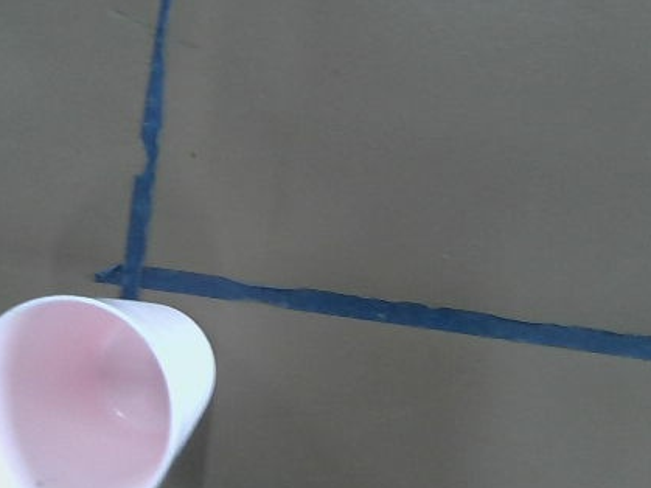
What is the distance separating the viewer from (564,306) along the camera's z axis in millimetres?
305

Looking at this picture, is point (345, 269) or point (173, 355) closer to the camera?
point (173, 355)

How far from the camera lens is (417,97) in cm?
31.4

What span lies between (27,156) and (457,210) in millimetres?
202

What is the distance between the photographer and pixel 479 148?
1.017ft

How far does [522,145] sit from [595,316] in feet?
0.26

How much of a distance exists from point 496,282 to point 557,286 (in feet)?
0.08

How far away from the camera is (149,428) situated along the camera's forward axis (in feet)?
1.04

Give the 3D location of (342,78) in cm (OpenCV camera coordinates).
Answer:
(0.8, -7.4, 31.9)

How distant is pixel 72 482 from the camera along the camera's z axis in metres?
0.28

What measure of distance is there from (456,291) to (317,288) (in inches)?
2.38

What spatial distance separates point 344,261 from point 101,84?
0.461 ft

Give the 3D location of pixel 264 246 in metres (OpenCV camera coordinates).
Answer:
(-0.027, 0.001, 0.323)

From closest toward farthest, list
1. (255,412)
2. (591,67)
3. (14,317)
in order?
1. (14,317)
2. (591,67)
3. (255,412)

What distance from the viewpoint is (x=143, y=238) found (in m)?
0.33

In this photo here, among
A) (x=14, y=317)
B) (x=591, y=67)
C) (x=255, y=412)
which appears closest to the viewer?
(x=14, y=317)

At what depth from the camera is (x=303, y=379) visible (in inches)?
12.62

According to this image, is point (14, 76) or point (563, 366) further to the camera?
point (14, 76)

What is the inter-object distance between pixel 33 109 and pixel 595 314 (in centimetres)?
27.1

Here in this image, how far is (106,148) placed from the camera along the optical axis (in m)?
0.33

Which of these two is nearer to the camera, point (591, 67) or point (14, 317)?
point (14, 317)

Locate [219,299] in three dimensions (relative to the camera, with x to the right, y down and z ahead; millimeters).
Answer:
(-47, 25, 326)

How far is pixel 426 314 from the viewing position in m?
0.31
